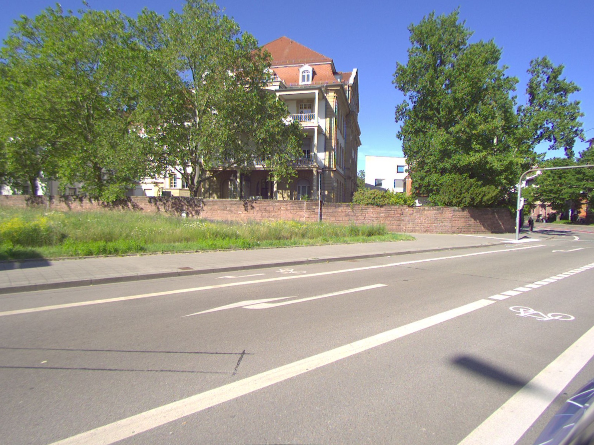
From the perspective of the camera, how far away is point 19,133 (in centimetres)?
3348

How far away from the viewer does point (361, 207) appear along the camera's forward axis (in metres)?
30.2

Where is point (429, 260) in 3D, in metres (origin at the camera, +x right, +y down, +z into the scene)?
(4.80, 1.32, 13.56)

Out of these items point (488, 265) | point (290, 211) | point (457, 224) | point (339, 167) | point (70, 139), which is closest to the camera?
point (488, 265)

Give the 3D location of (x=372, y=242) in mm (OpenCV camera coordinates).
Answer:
(3760, 971, 18528)

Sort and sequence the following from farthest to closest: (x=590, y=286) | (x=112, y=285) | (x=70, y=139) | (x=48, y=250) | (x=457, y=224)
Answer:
(x=70, y=139)
(x=457, y=224)
(x=48, y=250)
(x=590, y=286)
(x=112, y=285)

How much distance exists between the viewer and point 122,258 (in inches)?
415

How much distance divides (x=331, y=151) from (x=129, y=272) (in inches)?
1400

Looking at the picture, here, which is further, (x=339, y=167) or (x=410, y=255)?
(x=339, y=167)

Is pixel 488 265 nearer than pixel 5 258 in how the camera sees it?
No

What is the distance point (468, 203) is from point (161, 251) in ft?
93.3

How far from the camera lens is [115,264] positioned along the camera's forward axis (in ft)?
30.9

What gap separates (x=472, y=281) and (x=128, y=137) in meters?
26.1

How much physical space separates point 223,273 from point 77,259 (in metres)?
4.20

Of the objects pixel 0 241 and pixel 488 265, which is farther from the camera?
pixel 488 265

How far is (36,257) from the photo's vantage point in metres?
9.59

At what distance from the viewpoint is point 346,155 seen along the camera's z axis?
53083 millimetres

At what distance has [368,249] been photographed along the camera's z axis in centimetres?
1572

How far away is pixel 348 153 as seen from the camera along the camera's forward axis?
5315 centimetres

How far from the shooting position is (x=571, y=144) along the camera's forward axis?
31407mm

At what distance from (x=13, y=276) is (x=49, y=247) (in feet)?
10.4

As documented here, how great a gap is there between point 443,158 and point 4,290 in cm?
3747

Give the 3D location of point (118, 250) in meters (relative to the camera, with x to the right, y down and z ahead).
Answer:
(-5.48, 0.81, 11.09)
